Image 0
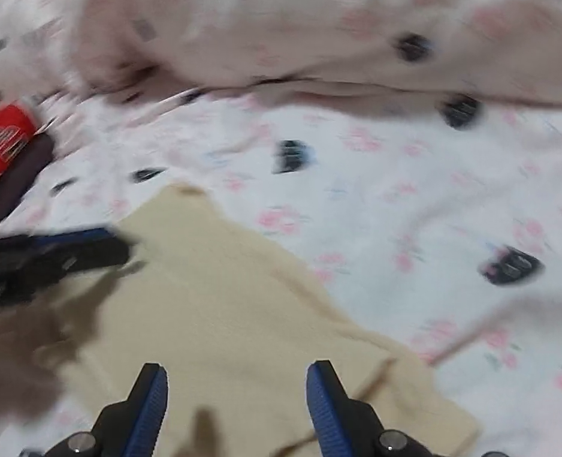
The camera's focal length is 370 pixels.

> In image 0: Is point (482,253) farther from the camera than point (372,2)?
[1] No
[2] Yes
1
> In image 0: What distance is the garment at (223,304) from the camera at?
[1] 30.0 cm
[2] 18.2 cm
2
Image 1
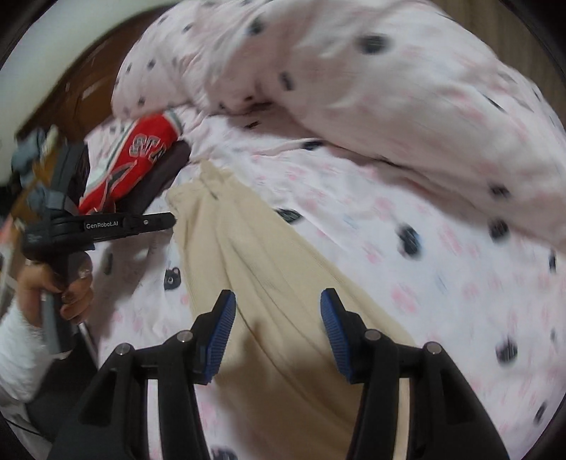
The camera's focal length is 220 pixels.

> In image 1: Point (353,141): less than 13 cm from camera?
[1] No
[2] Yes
1
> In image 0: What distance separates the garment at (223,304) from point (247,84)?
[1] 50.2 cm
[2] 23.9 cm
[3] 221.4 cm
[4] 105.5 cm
2
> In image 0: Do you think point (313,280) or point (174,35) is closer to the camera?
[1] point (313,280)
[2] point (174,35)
1
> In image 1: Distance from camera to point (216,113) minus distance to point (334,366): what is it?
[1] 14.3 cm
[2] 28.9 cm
2
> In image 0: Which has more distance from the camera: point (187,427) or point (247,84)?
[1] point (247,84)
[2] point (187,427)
1
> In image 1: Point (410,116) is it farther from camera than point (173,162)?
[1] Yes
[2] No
2
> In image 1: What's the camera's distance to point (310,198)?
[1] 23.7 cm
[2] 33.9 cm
1
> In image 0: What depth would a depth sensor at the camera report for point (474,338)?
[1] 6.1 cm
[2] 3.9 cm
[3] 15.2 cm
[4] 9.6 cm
3
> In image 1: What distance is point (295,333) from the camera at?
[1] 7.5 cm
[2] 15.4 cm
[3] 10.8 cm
2
